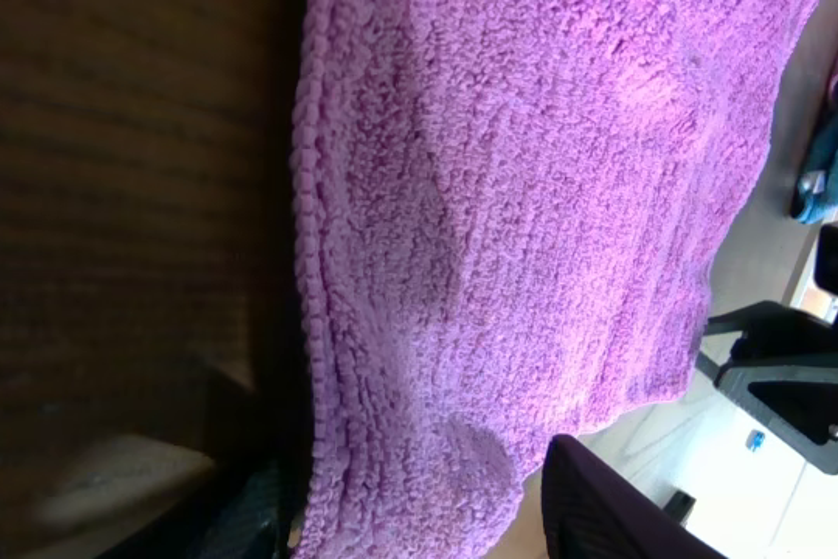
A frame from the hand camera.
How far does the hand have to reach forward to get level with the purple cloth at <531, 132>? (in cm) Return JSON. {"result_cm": 5.5}
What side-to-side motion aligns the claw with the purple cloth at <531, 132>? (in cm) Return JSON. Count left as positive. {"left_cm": -2.9}
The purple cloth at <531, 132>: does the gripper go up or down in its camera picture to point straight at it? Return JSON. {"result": "up"}
